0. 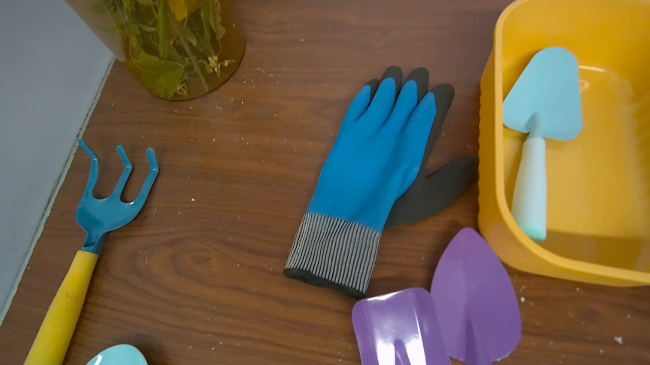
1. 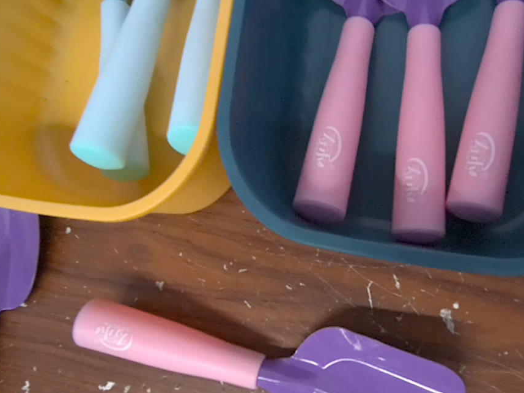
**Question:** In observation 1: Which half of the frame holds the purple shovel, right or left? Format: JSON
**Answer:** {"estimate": "right"}

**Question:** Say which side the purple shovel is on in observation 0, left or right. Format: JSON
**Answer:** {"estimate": "right"}

